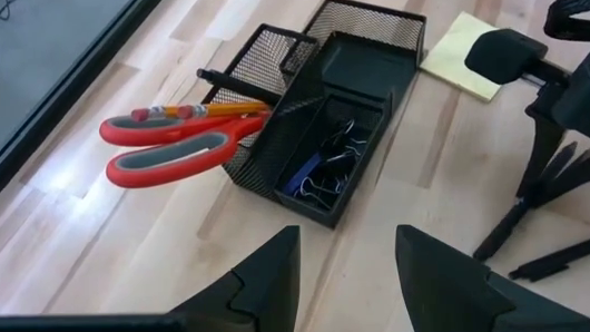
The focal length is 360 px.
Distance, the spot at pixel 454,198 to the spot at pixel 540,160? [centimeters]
Approximately 6.9 centimeters.
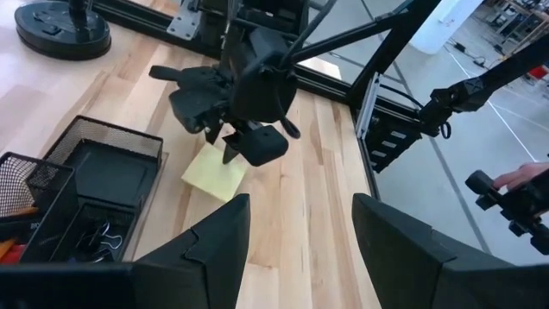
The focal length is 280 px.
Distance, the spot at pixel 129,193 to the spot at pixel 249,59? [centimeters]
Approximately 23.5 centimeters.
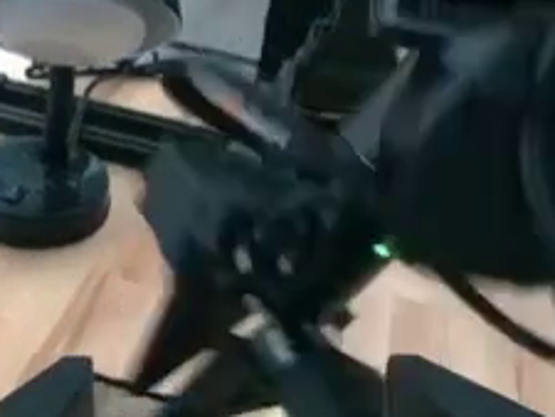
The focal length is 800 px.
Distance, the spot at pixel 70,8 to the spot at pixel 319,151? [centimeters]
Approximately 22.5 centimeters.
